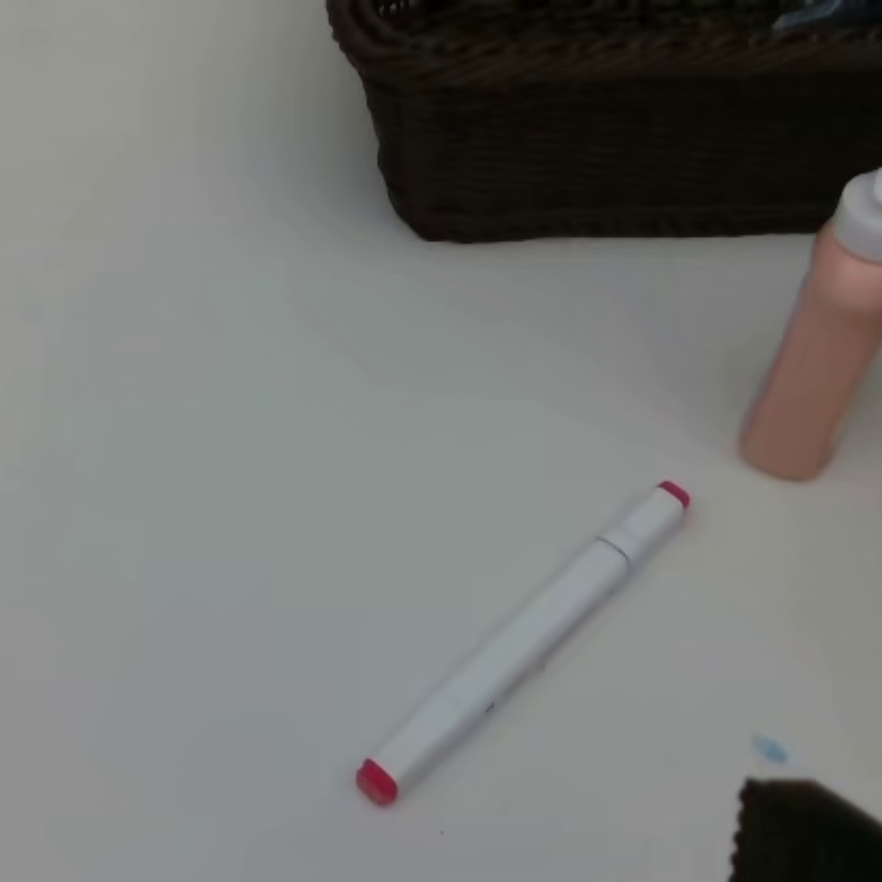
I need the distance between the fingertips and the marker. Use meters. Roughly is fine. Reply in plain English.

The separation between the fingertips and the marker measures 0.27 metres.

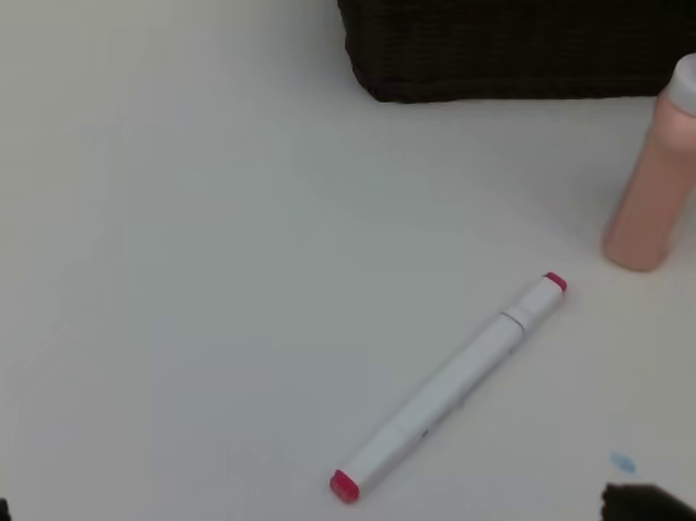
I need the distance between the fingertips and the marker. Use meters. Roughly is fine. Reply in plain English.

The separation between the fingertips and the marker measures 0.30 metres.

